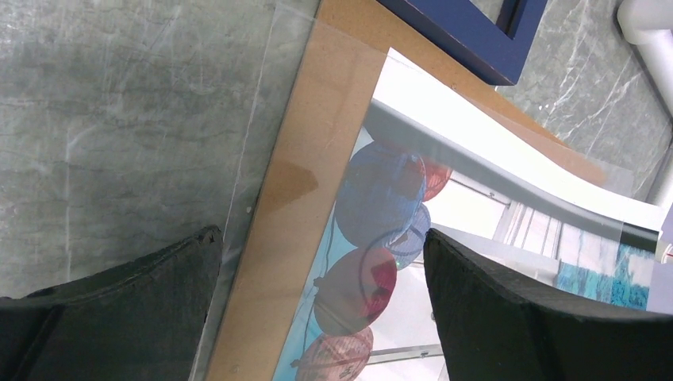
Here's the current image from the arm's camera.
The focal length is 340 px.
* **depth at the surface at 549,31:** 25.6 cm.
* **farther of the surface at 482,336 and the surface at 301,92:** The surface at 301,92.
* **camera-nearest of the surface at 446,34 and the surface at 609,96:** The surface at 446,34.
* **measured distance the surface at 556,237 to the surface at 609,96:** 15.7 cm.
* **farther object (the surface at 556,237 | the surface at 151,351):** The surface at 556,237.
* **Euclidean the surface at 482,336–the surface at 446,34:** 15.5 cm.
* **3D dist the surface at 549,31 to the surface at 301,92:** 21.7 cm.
